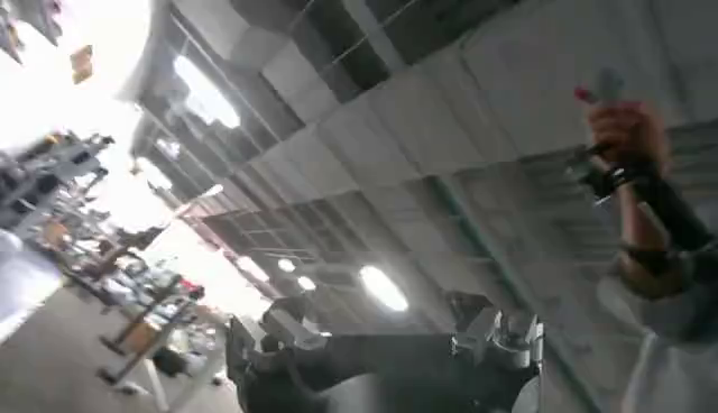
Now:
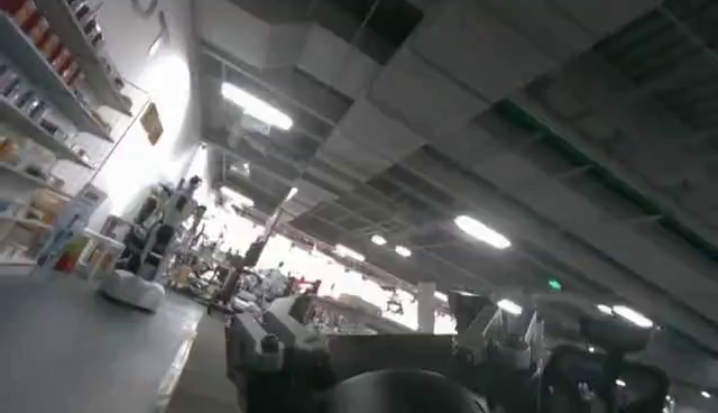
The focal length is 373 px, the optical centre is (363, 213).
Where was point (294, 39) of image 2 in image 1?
[267, 47]
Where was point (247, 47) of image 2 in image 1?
[218, 34]
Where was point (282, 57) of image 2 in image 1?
[249, 58]
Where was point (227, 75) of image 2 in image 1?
[187, 51]
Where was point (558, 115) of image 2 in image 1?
[477, 205]
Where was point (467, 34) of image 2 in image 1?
[421, 107]
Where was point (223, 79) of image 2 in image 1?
[182, 52]
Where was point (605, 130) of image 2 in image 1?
[510, 233]
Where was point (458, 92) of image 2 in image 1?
[399, 154]
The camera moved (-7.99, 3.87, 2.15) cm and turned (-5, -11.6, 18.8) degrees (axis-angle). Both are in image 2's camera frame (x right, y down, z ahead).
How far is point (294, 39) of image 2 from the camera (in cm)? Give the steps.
Same point in image 1: (267, 47)
Lens distortion: small
Corrected for the turn = (267, 47) rotated by (5, 11.6, -18.8) degrees = (288, 44)
Disparity in x = 288 - 294 = -6 px, too small to triangulate
Depth by eye ≈ 455.5 cm
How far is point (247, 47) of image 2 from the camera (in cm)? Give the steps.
Same point in image 1: (218, 34)
Lens distortion: small
Corrected for the turn = (218, 34) rotated by (5, 11.6, -18.8) degrees = (242, 51)
Disparity in x = 242 - 247 = -5 px, too small to triangulate
Depth by eye ≈ 474.4 cm
